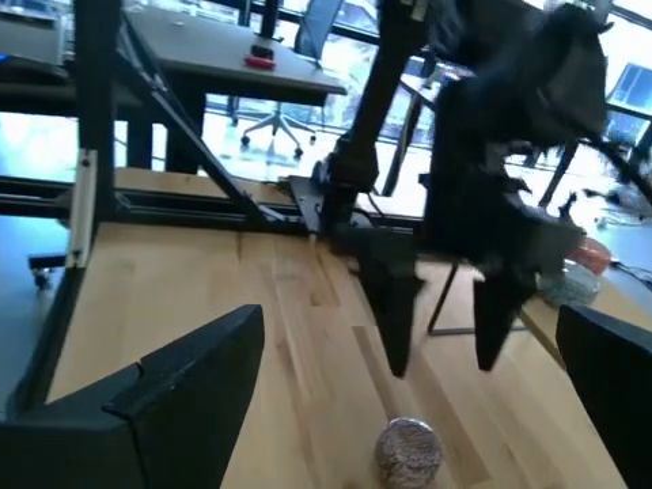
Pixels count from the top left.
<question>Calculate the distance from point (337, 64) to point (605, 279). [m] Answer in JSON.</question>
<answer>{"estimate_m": 3.42}</answer>
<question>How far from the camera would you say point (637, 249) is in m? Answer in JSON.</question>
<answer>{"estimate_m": 3.28}</answer>
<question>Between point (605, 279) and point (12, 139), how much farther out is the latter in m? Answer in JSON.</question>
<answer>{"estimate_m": 2.04}</answer>
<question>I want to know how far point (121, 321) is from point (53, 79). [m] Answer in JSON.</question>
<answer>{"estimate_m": 0.60}</answer>
